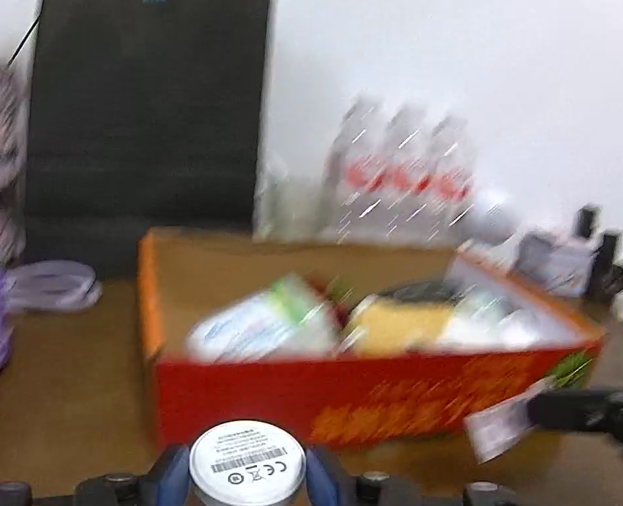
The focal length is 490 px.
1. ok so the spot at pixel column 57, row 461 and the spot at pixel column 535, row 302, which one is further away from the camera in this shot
the spot at pixel column 535, row 302
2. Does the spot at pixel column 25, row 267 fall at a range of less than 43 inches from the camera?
yep
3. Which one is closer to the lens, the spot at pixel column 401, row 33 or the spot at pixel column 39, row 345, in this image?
the spot at pixel column 39, row 345
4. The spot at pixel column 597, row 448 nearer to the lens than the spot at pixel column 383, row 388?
nope
